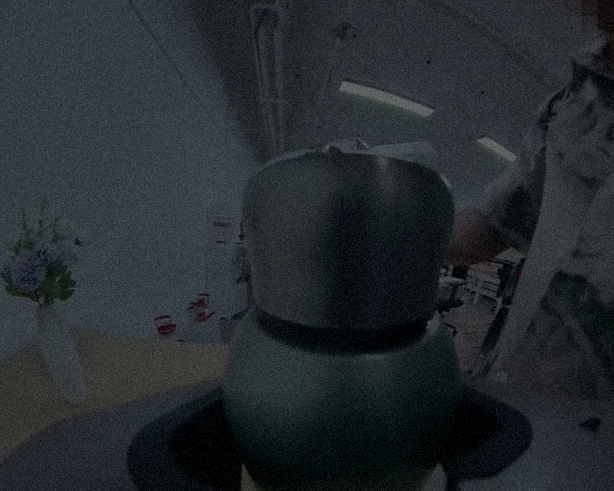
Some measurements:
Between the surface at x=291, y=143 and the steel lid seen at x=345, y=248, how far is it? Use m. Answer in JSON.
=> {"value_m": 6.36}
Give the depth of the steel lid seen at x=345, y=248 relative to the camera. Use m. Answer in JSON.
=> {"value_m": 0.07}
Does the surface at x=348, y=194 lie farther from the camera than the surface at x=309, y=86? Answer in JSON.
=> {"value": false}
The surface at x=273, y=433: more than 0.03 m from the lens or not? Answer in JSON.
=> {"value": true}
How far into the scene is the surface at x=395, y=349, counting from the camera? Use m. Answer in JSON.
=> {"value_m": 0.07}
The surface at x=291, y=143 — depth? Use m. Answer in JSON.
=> {"value_m": 5.71}
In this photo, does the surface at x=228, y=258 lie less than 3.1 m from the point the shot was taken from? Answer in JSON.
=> {"value": true}
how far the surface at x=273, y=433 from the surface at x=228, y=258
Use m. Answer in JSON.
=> {"value_m": 2.58}
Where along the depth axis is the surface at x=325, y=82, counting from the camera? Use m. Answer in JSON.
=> {"value_m": 2.44}
